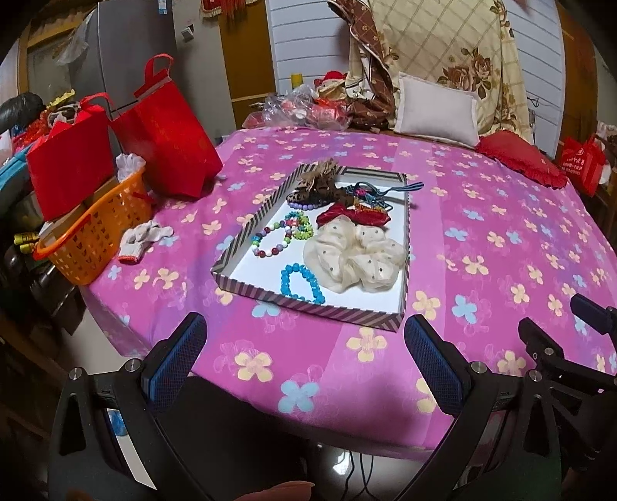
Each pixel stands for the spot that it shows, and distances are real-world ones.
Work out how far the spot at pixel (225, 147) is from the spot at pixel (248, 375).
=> 725 mm
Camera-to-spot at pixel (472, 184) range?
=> 459 mm
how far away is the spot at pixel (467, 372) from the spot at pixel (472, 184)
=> 571 mm
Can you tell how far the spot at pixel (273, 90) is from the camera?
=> 1151 mm
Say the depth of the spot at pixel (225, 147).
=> 715 mm
